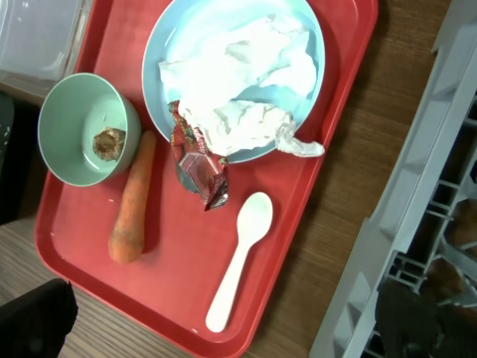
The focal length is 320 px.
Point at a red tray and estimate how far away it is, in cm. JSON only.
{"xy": [159, 288], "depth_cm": 36.7}
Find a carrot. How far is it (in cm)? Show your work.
Position in the image: (128, 233)
Edges: (121, 263), (153, 132)
Apparent size = √((153 − 121)² + (263 − 132)²) = 135 px
Physical size ≈ 14.3 cm
Distance = focal length × physical size ÷ apparent size = 320 × 14.3 ÷ 135 = 33.9 cm
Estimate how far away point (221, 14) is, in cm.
32.7
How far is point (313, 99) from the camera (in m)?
0.288
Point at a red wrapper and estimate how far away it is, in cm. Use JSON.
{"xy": [201, 164], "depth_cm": 31.1}
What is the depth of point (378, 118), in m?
0.292
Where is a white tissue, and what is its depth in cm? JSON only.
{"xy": [249, 56], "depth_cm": 28.4}
